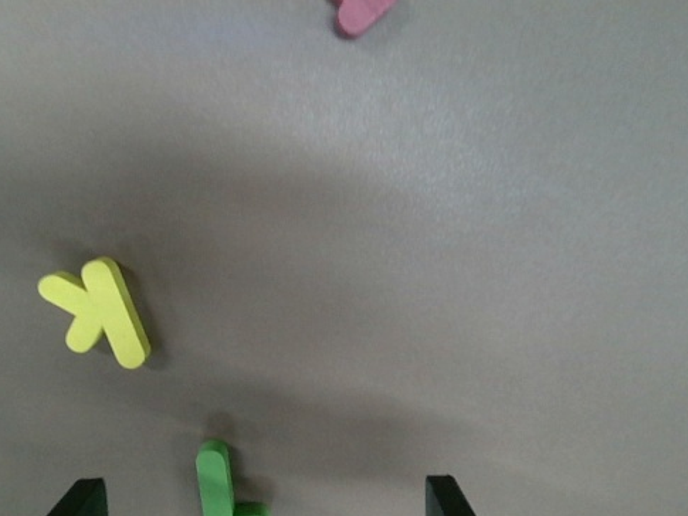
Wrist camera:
Would you say the point at (404, 160) sits under 40 centimeters away from the camera?
yes
What is the depth value of the point at (502, 285)?
about 16.0 centimeters
What's the range from the camera to the point at (385, 214)?
about 15.4 centimeters
